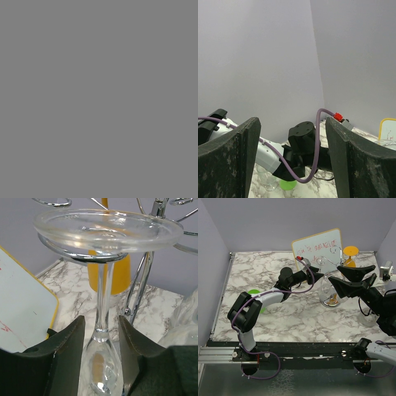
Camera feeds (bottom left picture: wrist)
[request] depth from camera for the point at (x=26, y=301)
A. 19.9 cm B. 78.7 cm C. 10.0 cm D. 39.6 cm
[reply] D
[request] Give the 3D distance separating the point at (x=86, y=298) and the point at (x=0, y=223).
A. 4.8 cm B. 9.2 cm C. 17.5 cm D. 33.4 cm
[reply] D
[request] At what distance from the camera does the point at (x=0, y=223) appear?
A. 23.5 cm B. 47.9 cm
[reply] B
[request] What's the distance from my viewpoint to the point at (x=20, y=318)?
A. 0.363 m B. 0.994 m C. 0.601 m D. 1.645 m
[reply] A
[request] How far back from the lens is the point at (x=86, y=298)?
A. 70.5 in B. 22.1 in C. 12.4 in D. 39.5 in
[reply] B
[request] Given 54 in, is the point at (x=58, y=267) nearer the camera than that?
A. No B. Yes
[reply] B
